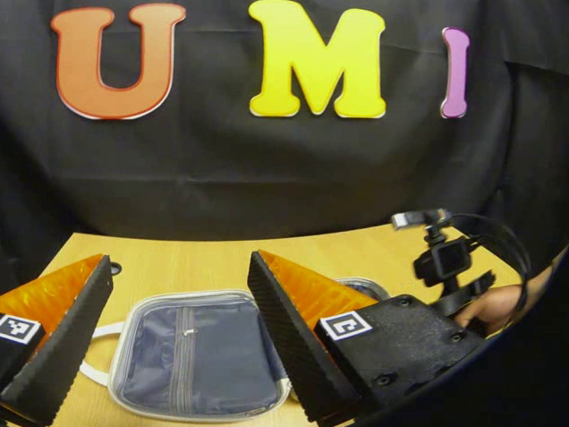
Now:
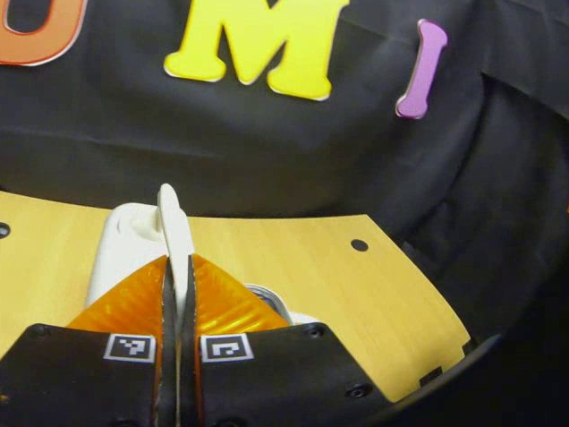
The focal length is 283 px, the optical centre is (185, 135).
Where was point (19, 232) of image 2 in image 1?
[129, 269]
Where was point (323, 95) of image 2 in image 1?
[380, 112]
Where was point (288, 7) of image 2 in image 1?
[339, 42]
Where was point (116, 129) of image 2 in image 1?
[215, 166]
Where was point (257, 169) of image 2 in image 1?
[337, 187]
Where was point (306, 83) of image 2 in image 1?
[365, 105]
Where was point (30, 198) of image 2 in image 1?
[132, 239]
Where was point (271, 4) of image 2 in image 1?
[326, 41]
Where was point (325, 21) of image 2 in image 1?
[370, 48]
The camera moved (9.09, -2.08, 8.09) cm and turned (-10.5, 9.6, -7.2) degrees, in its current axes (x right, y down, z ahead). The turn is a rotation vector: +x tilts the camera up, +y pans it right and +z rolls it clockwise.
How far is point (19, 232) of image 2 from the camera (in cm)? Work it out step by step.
Same point in image 1: (129, 269)
Lens distortion: too large to triangulate
Depth ~ 46.8 cm
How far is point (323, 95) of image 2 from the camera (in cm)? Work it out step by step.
Same point in image 1: (380, 112)
Lens distortion: too large to triangulate
Depth ~ 53.1 cm
